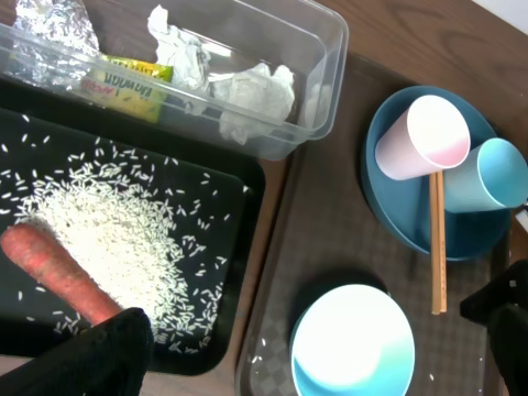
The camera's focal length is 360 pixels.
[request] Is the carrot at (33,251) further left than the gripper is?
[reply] yes
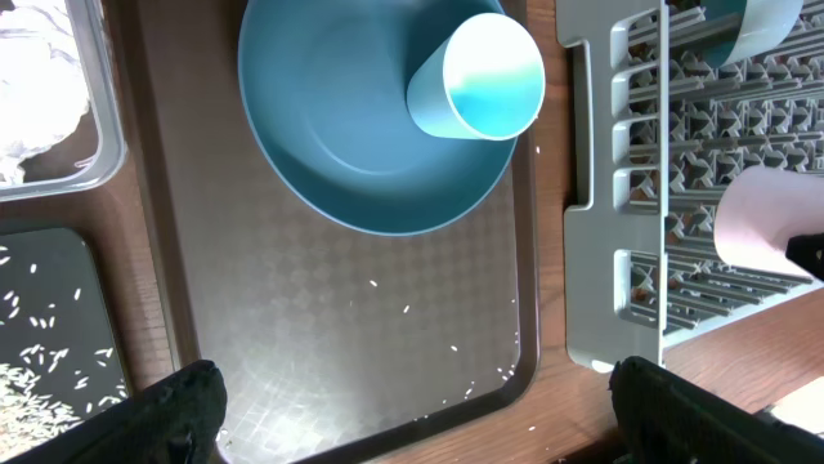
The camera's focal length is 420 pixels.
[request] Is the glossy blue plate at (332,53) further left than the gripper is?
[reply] yes
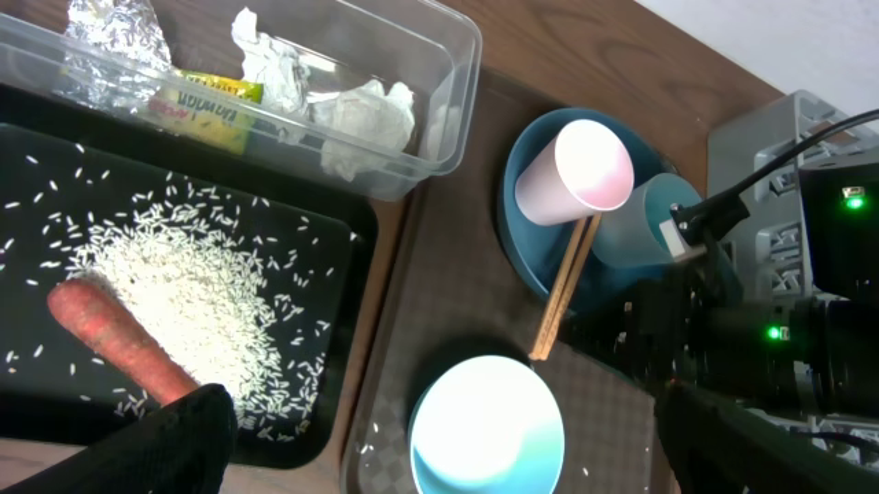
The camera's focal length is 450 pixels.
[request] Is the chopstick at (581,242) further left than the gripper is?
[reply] no
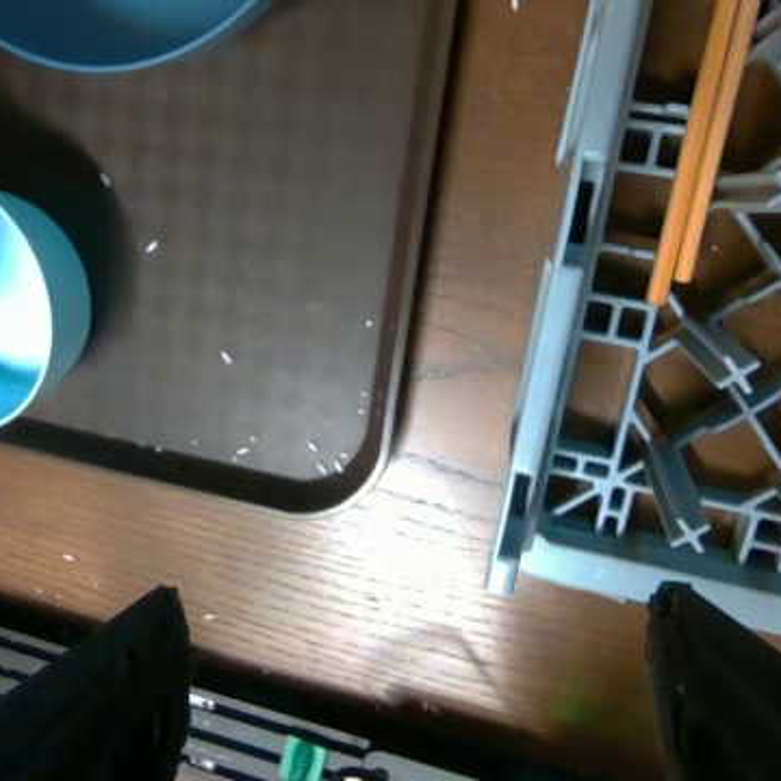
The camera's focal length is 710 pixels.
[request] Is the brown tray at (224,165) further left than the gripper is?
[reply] yes
